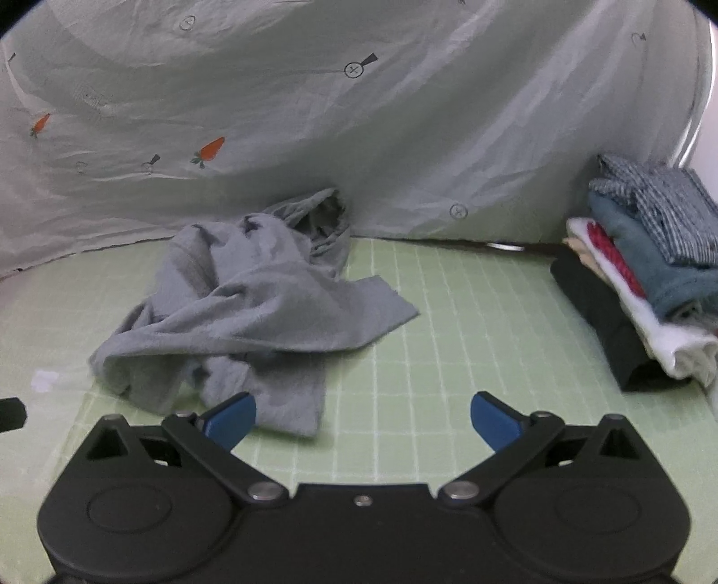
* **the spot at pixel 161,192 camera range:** 51.4 centimetres
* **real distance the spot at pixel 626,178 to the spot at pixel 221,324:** 56.9 centimetres
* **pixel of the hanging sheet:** 404,135
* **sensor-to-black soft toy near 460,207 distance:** Not in frame
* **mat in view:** Yes
